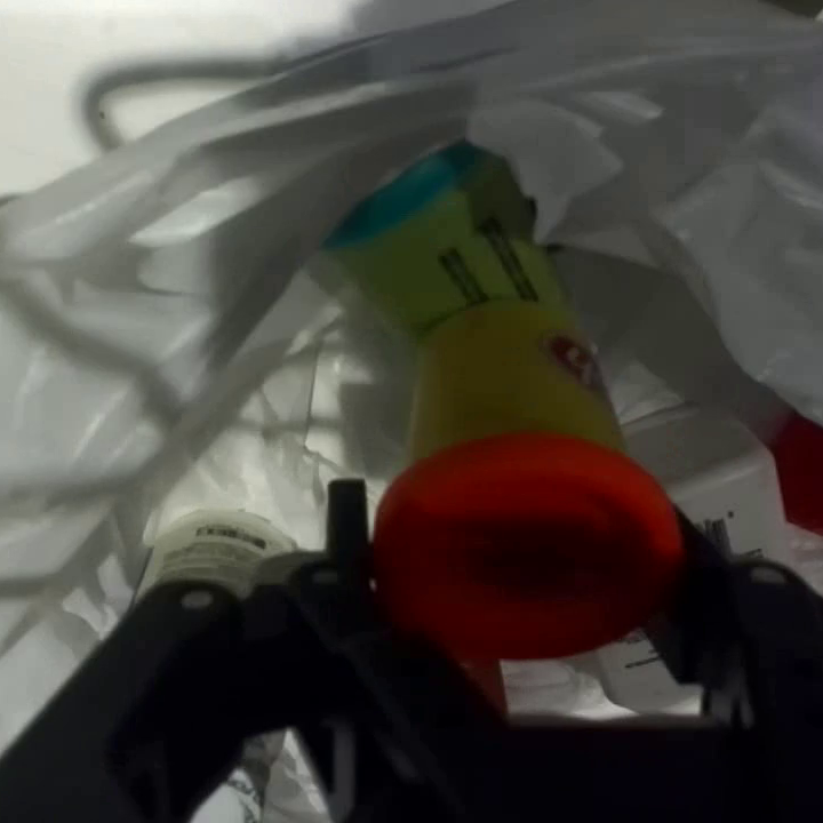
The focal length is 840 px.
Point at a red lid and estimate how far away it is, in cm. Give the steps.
Position in the image: (527, 538)
Edge pixels: (374, 546), (680, 546)
Apparent size = 680 - 374 = 306 px
Physical size ≈ 4.9 cm
Depth = focal length × physical size / apparent size = 840 × 4.9 / 306 = 13.5 cm
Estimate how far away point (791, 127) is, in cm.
13.5
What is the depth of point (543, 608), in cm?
14.0
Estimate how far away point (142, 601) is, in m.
0.118
